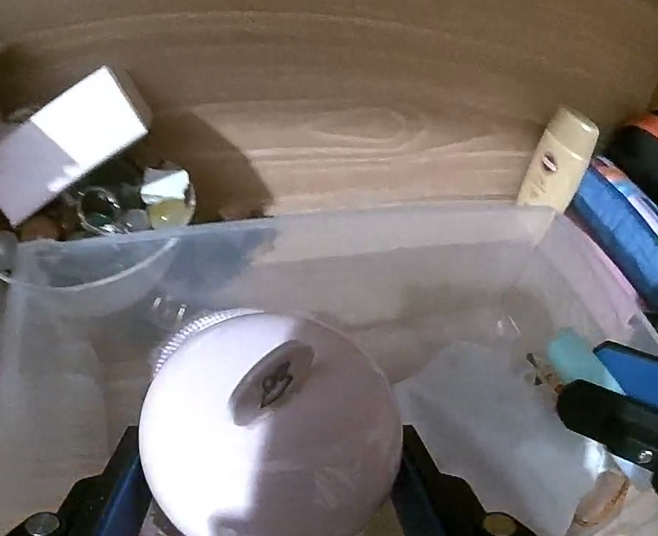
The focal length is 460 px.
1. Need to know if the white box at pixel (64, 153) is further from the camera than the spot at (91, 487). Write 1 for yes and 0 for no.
1
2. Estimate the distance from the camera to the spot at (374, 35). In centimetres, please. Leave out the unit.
24.5
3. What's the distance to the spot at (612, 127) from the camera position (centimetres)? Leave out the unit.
35.4
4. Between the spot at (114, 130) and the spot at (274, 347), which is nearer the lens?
spot at (274, 347)
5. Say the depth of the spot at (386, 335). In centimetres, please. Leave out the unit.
23.9
